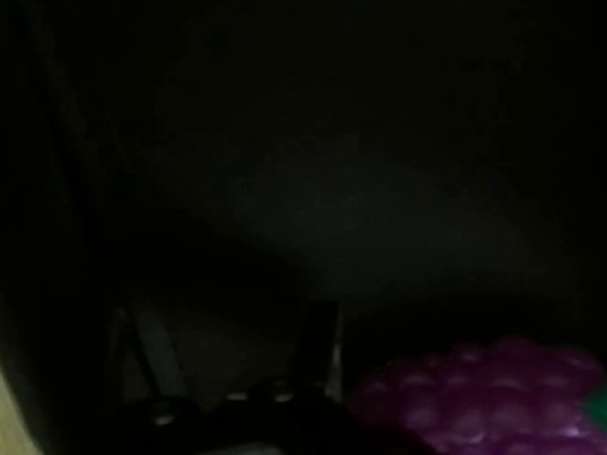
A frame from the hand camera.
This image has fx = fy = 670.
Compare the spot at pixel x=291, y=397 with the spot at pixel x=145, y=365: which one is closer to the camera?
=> The spot at pixel x=291, y=397
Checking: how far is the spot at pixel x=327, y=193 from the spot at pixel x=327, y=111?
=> 2.0cm
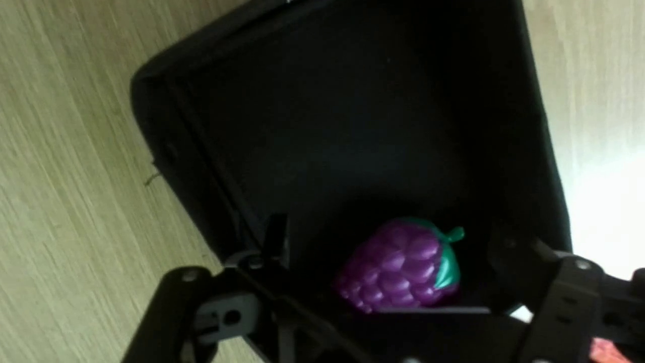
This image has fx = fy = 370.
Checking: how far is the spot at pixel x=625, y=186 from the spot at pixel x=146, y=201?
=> 31.1cm
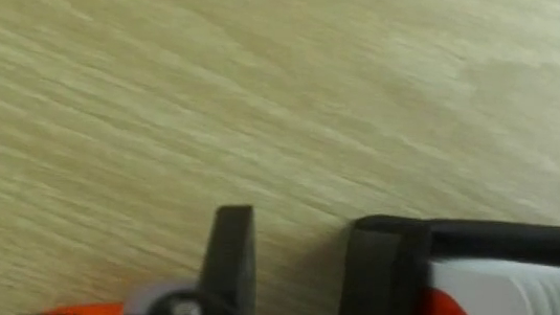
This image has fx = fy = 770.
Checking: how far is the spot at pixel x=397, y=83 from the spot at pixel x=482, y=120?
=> 3.4cm
